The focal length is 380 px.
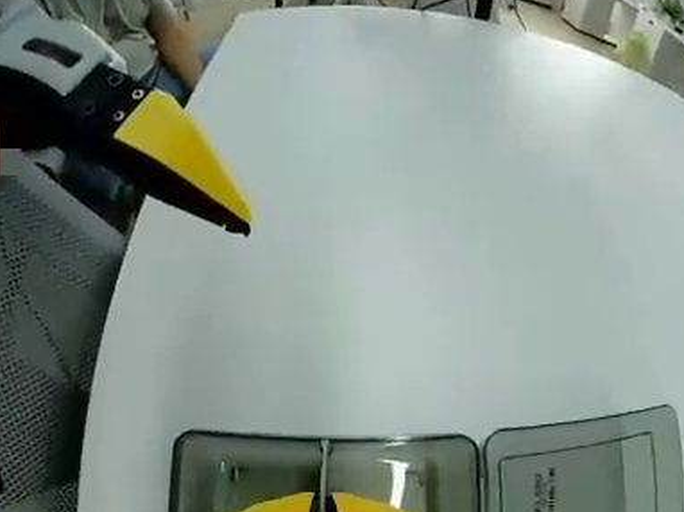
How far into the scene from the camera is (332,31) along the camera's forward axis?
17.70 inches

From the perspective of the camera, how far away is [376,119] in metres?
0.315

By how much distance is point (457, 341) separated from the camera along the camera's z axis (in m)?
0.196

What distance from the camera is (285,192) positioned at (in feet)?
0.844

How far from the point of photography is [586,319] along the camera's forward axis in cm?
20.7

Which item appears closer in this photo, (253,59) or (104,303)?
(104,303)

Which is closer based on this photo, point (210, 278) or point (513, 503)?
point (513, 503)

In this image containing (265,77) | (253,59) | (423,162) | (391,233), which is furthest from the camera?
(253,59)

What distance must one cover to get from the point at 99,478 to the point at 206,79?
387 millimetres

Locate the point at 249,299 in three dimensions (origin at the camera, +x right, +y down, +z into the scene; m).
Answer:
(-0.052, 0.024, 0.207)

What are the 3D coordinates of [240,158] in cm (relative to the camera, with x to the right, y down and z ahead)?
(-7.6, -7.8, 28.0)

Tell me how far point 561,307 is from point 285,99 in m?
0.287

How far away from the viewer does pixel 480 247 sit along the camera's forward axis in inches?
9.25

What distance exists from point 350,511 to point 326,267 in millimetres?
151

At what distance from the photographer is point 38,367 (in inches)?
6.27

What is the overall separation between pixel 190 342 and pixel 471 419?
0.511ft

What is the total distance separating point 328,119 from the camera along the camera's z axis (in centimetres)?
31.2

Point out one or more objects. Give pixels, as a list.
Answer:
- thin clear divider (323, 468)
